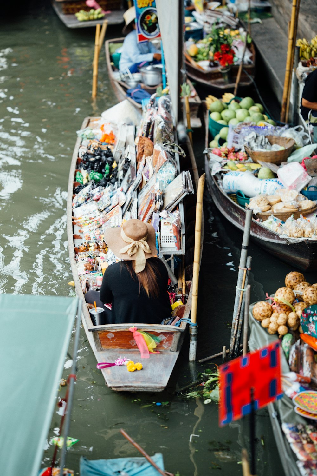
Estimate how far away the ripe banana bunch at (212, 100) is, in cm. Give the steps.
Endpoints: (217, 98), (207, 109)
Actual size ≈ 24.8 cm
Size in the image = √((217 - 207)² + (109 - 98)²) = 15 px
Focal length ≈ 460 px
Distance from the camera = focal length · actual size / size in the image = 460 · 24.8 / 15 = 760.5 cm
